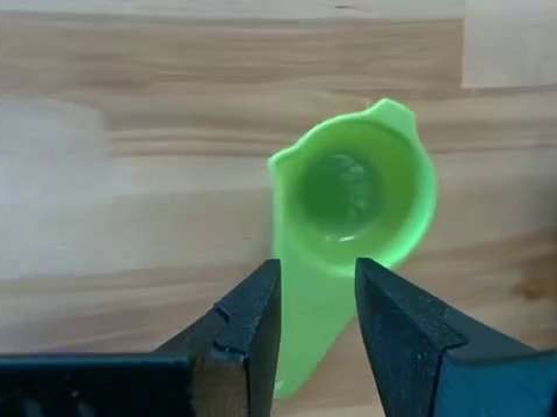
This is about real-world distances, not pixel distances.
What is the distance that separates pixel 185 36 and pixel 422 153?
0.116m

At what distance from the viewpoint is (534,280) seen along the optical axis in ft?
0.682

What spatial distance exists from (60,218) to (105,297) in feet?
0.137

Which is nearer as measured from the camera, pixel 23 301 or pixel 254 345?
pixel 254 345

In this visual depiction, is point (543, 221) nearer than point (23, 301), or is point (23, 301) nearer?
point (23, 301)

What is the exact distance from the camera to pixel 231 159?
17.7cm

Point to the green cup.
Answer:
(355,191)

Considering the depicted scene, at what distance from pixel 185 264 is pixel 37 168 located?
0.078 m

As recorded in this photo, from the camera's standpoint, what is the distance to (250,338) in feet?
0.199

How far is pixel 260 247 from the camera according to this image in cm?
18.5

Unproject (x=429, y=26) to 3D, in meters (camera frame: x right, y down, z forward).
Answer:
(0.074, -0.089, 0.181)

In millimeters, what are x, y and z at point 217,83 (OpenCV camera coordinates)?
(-28, -57, 172)

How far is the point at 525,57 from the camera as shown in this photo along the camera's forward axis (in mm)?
189

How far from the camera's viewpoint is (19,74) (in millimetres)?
161

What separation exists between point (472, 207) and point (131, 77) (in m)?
0.181

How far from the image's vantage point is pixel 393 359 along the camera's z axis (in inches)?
3.01

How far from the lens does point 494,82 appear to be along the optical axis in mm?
189

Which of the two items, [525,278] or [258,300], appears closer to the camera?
[258,300]
